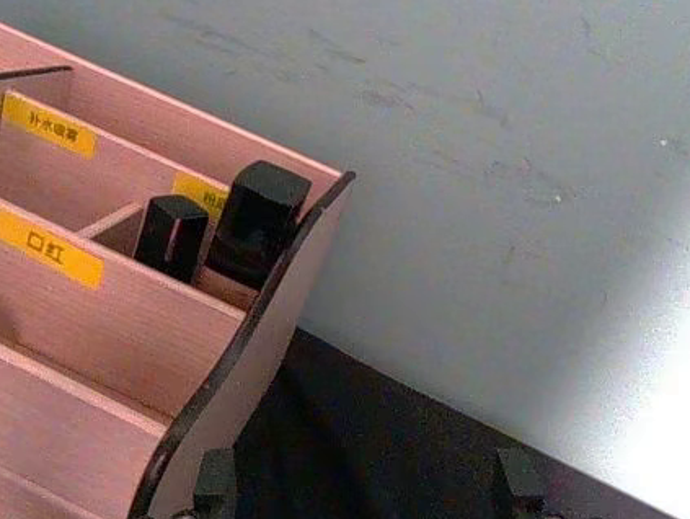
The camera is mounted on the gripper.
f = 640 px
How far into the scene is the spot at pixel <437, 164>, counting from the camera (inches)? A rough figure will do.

approximately 16 in

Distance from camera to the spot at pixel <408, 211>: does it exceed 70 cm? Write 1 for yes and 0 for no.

0

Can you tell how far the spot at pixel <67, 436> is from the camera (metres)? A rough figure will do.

approximately 0.21 m

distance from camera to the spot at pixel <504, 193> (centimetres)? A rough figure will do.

approximately 39 cm

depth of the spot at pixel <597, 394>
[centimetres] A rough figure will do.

approximately 42 cm

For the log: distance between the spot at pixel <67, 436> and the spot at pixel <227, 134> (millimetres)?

approximately 181 mm

